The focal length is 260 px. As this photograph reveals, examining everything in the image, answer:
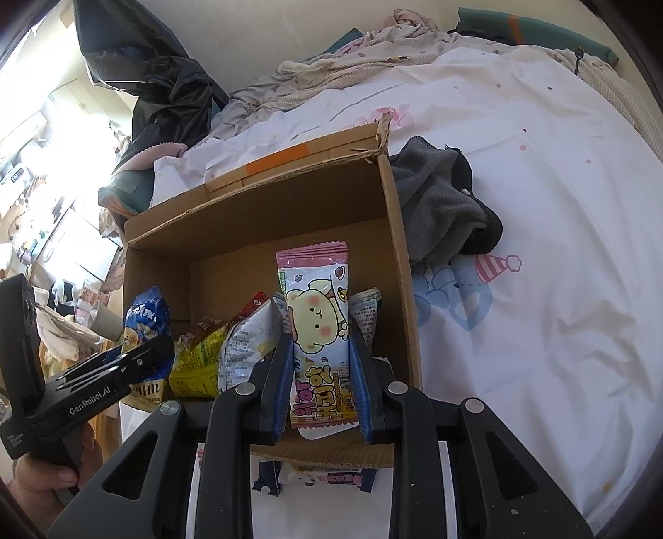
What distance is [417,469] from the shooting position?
0.146 ft

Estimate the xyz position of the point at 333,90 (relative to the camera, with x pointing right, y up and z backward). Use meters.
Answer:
(0.037, 0.549, -0.612)

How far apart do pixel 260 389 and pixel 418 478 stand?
0.194 feet

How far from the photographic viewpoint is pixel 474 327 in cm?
19.6

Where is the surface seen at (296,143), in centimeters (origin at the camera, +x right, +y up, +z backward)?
(-5.3, 28.9, -50.2)

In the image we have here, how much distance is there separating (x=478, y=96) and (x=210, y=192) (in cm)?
54.2

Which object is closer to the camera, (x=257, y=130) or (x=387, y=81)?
(x=387, y=81)

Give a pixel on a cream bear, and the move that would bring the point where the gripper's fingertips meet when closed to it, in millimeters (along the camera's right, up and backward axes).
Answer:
(316,327), offset (-3, 13, 11)

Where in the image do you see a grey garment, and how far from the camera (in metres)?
[439, 211], 0.214 metres

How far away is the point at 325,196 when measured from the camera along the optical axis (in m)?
0.186

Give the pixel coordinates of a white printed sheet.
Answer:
[538,207]

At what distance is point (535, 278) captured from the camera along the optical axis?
0.596ft

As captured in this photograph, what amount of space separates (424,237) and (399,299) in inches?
2.51

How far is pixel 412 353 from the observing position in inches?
4.62

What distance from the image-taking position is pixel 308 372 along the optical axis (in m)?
0.116

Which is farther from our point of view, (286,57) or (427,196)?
(286,57)

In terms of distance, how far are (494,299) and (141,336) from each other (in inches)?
12.41

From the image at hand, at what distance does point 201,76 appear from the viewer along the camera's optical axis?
2.050 ft

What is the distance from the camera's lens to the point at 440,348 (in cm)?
20.1
